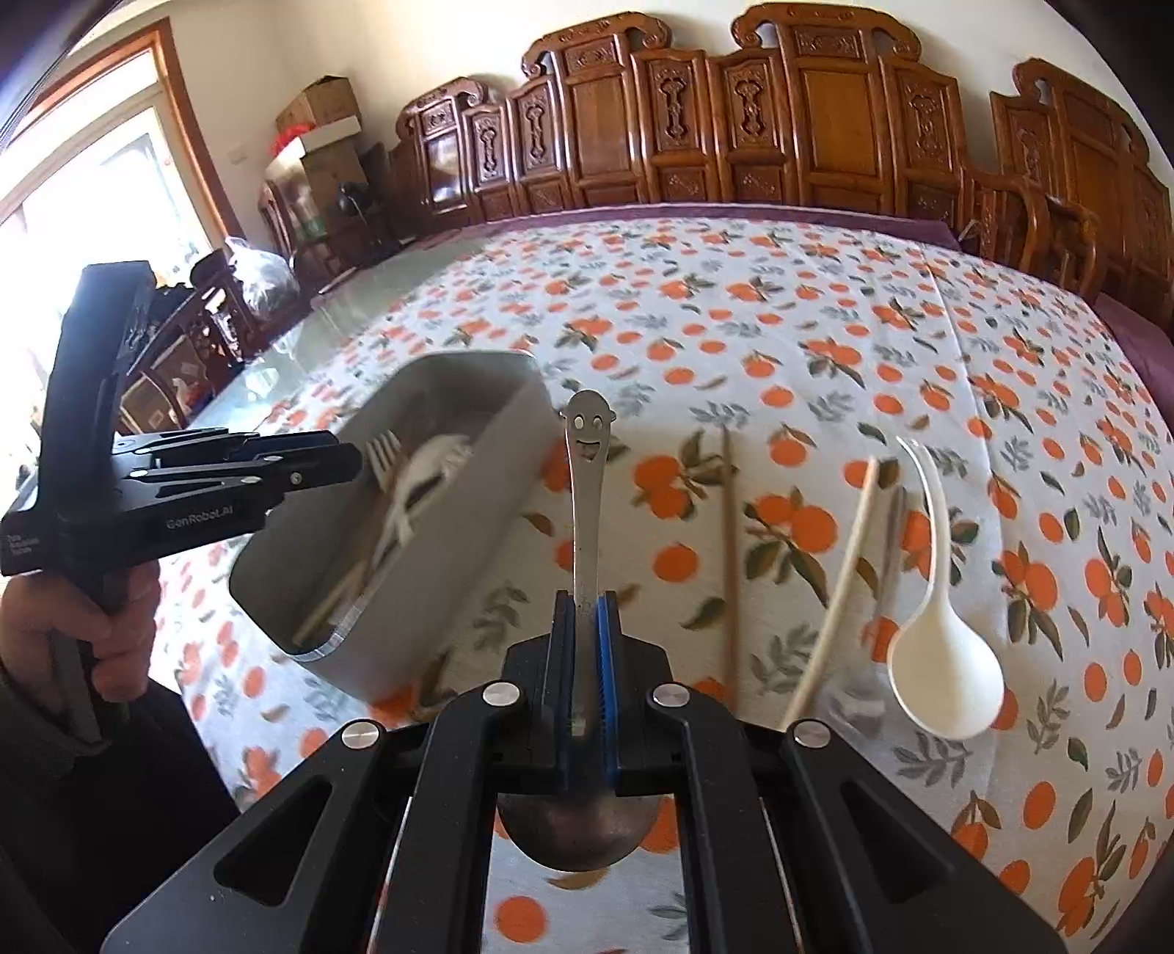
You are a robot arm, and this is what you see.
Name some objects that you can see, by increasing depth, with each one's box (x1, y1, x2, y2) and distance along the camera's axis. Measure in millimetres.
wooden chopstick: [779, 456, 880, 732], 158 mm
wooden chopstick: [721, 424, 741, 715], 195 mm
wooden chopstick: [291, 561, 365, 647], 239 mm
silver fork: [366, 429, 401, 495], 283 mm
gray plastic container: [229, 352, 561, 702], 300 mm
cardboard box: [302, 139, 368, 231], 1316 mm
clear plastic bag: [226, 237, 299, 320], 1406 mm

